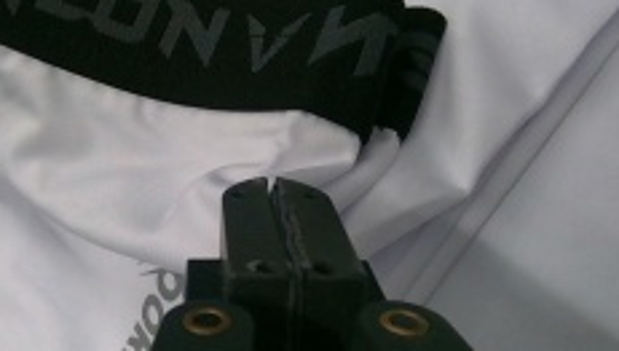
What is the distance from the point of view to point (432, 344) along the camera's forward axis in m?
0.068

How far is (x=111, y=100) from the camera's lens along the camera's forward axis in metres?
0.153

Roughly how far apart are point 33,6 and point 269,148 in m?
0.076

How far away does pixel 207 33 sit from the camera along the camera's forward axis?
0.479 feet

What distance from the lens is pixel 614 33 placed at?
0.149 metres

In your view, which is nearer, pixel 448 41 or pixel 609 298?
pixel 609 298

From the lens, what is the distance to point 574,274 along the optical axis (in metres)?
0.128

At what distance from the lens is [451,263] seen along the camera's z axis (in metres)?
0.136

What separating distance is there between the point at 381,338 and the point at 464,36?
112mm

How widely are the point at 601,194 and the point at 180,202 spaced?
0.090 meters

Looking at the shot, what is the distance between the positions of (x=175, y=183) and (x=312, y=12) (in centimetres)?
5.1

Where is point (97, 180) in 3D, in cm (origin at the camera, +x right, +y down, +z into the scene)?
(-5.5, 0.1, 14.6)

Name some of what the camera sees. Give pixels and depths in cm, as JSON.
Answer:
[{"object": "waistband", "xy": [178, 22], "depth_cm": 14.9}]

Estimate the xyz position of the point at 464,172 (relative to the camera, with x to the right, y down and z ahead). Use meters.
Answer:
(0.035, -0.001, 0.142)

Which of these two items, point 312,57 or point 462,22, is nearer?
point 312,57

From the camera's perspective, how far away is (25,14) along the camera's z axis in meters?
0.145

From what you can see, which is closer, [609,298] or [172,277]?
[609,298]

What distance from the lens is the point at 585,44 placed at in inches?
5.86
